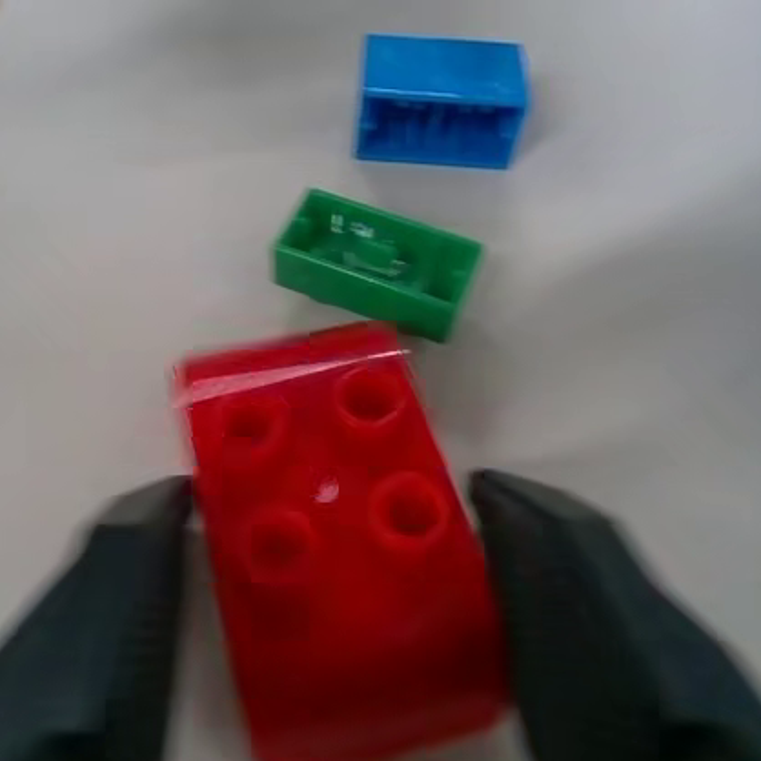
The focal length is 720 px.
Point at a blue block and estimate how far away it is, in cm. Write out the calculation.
Position in the image: (445, 101)
Edges: (360, 95), (527, 107)
Apparent size = √((527 - 360)² + (107 - 95)²) = 167 px
True size ≈ 3.1 cm
Distance from the camera = focal length · true size / apparent size = 720 · 3.1 / 167 = 13.4 cm
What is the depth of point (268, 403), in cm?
9.8
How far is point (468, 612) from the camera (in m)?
0.082
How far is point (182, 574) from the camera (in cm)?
9.8
